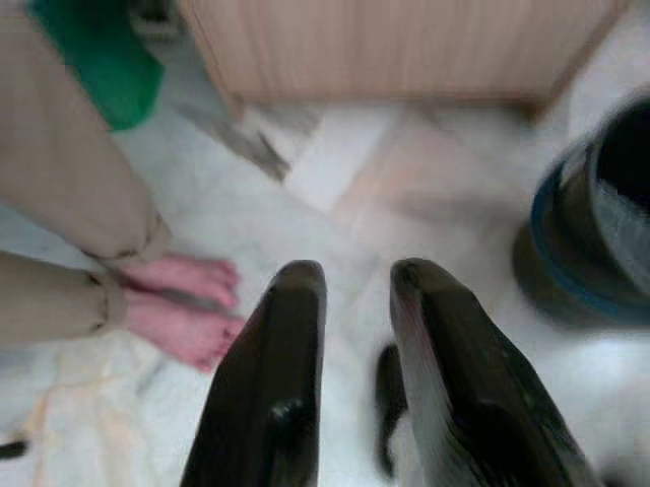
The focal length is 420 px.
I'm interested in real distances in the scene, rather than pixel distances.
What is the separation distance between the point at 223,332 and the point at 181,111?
17.91 inches

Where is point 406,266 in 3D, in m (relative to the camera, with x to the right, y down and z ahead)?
(0.017, 0.005, 0.093)

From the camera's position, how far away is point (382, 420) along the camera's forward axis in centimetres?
61.9

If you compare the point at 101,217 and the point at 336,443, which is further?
the point at 336,443

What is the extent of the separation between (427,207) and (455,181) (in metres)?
0.080

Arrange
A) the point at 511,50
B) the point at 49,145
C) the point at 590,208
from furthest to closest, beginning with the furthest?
the point at 511,50 > the point at 590,208 > the point at 49,145

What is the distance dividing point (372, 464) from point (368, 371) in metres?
0.130

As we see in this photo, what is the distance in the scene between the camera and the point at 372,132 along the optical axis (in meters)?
0.773

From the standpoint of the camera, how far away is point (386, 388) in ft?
2.050

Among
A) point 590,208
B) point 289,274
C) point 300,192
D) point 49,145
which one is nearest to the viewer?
point 289,274

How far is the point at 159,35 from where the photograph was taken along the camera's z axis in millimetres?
869

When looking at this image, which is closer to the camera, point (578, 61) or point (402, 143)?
point (578, 61)

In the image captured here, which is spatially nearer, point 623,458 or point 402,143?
point 623,458

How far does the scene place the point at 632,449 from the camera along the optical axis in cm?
60.1

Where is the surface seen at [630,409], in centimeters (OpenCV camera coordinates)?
(45.0, 24.8, 61.6)

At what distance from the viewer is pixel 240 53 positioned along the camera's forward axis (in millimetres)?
609

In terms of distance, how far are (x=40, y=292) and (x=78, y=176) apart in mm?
150

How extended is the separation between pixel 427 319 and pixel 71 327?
0.556 metres

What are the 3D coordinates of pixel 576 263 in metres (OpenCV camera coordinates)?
(0.280, 0.021, 0.466)

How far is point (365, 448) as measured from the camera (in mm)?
606

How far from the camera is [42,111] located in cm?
31.3

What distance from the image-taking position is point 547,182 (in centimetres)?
53.5

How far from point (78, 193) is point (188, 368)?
1.182 ft
